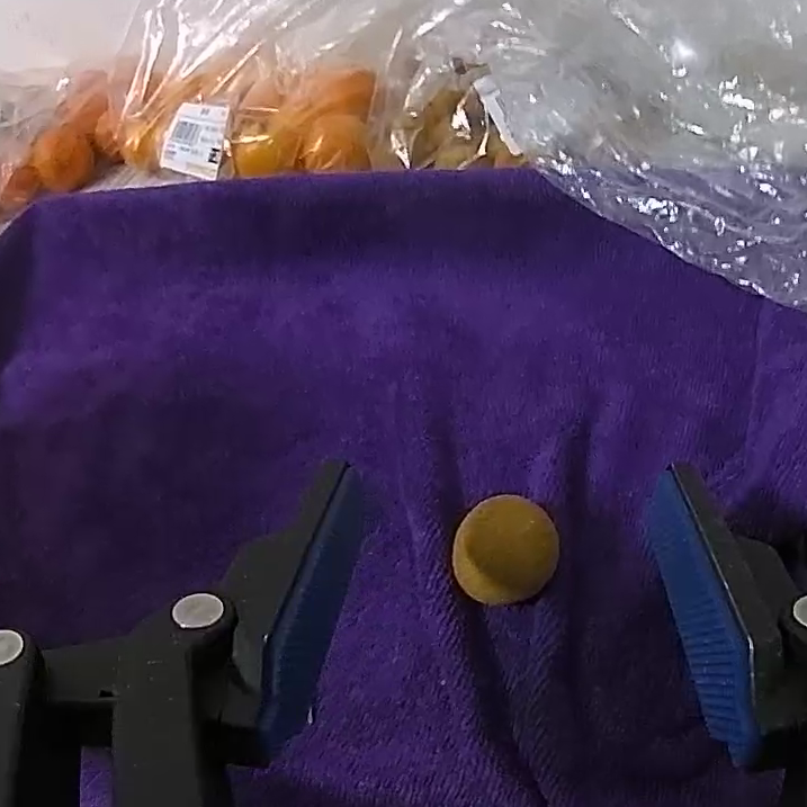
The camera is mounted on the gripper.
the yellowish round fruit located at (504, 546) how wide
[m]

0.024

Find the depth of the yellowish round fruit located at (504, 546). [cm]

14.4

